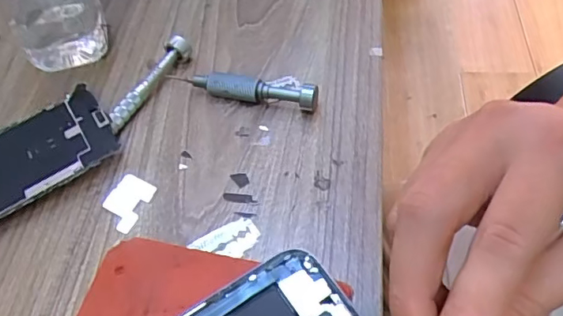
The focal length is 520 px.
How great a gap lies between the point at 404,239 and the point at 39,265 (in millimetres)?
206

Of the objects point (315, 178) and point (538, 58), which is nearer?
point (315, 178)

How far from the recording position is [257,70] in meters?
0.371

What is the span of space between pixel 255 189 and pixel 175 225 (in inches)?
1.98

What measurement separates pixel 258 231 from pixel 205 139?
0.258ft

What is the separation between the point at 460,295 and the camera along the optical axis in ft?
0.594

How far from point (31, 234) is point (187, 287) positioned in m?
0.126

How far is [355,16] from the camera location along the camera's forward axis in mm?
393

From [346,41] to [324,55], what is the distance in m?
0.020

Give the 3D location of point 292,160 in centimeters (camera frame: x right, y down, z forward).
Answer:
(0.7, 0.2, 31.6)

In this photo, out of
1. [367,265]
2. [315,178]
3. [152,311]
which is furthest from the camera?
[315,178]

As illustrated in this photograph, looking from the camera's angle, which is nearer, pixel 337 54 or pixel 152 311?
pixel 152 311

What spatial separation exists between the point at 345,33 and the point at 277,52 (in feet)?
0.169

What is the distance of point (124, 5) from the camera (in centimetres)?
43.0

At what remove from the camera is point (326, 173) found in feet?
1.017

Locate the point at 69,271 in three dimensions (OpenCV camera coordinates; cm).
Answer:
(-11.6, 6.2, 28.6)

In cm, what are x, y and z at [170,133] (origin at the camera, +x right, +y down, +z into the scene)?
(-7.2, -1.6, 34.0)

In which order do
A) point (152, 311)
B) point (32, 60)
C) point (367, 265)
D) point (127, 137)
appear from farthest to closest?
point (32, 60), point (127, 137), point (367, 265), point (152, 311)

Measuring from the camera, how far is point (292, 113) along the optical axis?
1.127 feet

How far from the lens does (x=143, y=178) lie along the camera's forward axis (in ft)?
1.049

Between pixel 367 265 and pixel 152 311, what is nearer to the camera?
pixel 152 311

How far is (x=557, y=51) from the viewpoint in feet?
4.590

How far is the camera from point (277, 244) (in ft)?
0.934
